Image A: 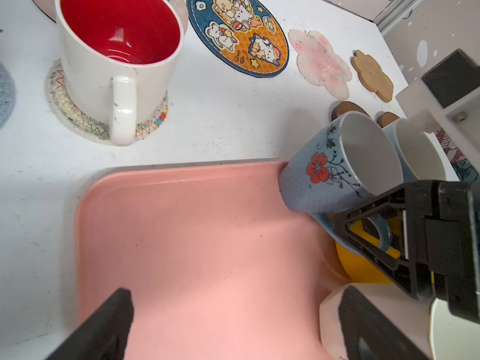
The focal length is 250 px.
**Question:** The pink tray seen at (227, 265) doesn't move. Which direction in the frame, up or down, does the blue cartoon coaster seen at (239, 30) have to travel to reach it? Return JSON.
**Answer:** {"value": "down"}

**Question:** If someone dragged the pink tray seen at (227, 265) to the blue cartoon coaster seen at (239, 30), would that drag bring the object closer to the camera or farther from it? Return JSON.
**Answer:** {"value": "farther"}

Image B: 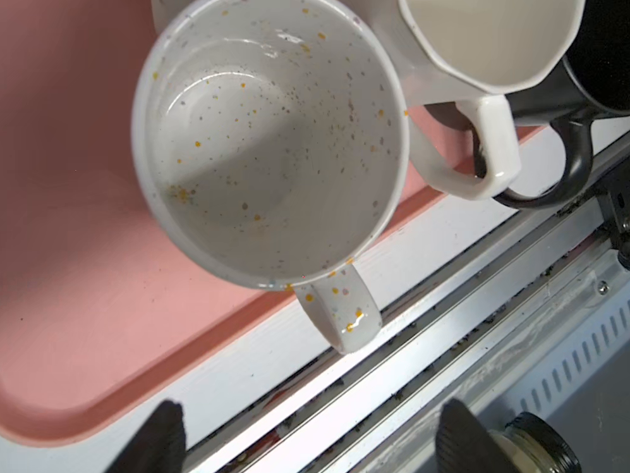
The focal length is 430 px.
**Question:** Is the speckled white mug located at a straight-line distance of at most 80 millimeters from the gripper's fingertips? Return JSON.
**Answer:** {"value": false}

